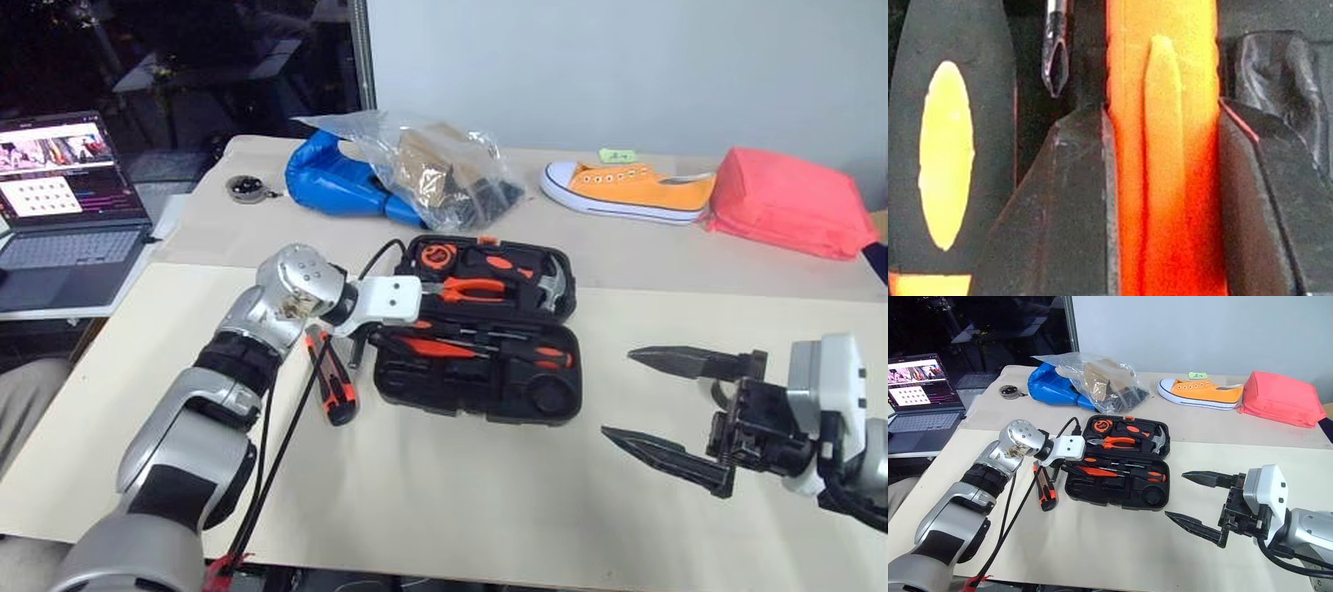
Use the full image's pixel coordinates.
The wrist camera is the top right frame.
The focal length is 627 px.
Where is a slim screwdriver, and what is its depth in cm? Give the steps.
Pixel: (1162, 88)
Edges: (1106, 48), (1217, 44)
Size in the image = √((1217 − 1106)² + (48 − 44)²) = 111 px
Physical size ≈ 1.6 cm
Distance from the camera = focal length × physical size / size in the image = 627 × 1.6 / 111 = 9.0 cm
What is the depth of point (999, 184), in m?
0.102
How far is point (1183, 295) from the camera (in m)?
0.087
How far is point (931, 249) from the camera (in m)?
0.100
